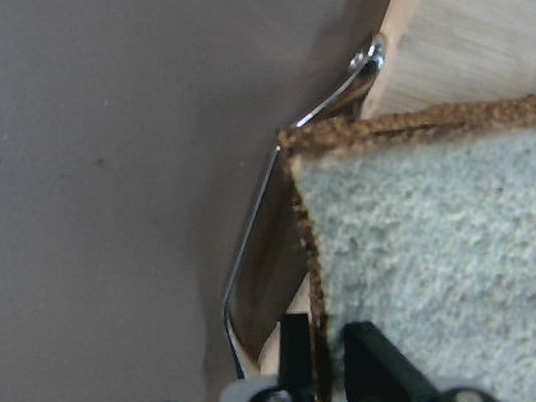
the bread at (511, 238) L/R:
right
